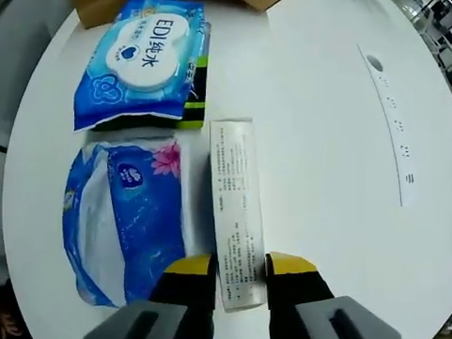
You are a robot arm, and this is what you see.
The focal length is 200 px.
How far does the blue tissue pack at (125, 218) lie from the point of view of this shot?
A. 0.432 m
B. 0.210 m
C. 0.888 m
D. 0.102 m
D
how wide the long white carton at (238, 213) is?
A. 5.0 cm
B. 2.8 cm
B
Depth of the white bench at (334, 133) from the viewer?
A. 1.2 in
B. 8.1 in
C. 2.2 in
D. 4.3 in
B
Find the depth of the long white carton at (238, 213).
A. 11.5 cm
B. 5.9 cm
A
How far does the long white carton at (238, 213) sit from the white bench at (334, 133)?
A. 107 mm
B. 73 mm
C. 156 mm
C
